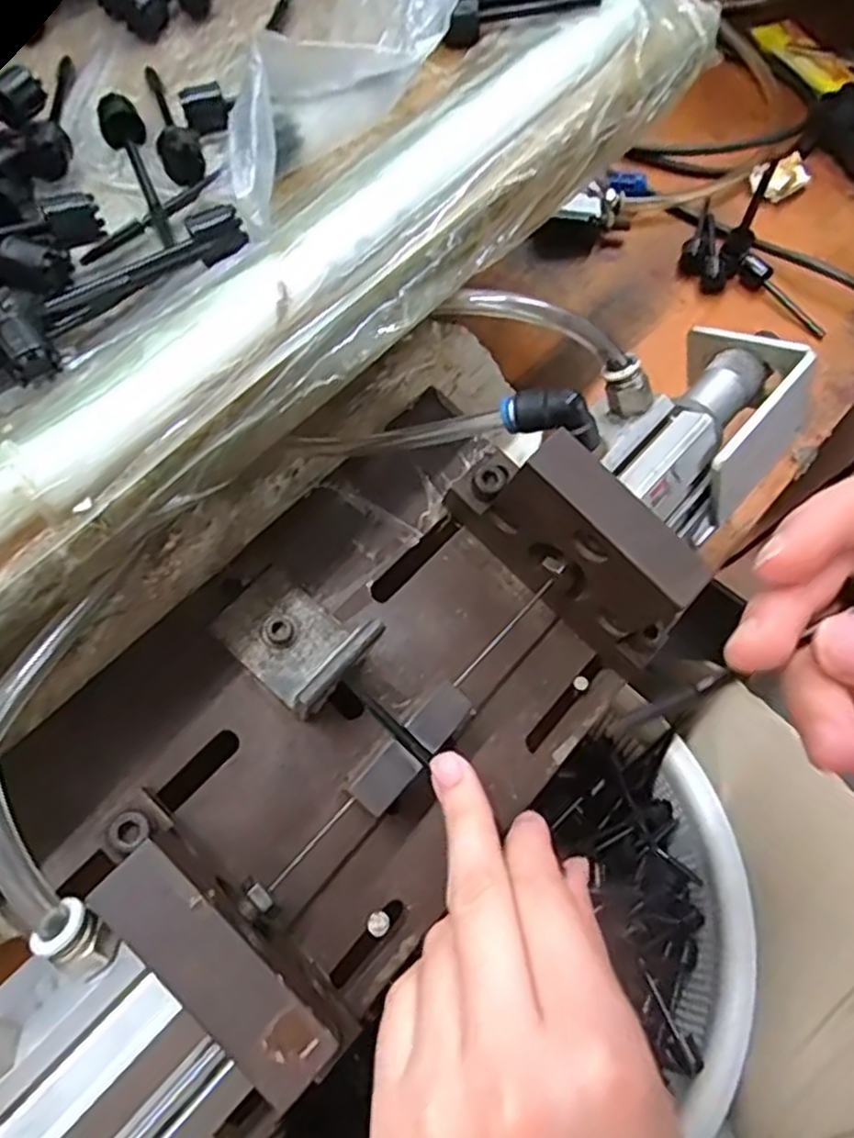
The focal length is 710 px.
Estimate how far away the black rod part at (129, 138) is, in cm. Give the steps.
Edges: (99, 100), (174, 240)
Real size ≈ 5.5 cm
Apparent size = √((174 - 99)² + (240 - 100)²) = 159 px
Distance from the camera = focal length × real size / apparent size = 710 × 5.5 / 159 = 24.6 cm
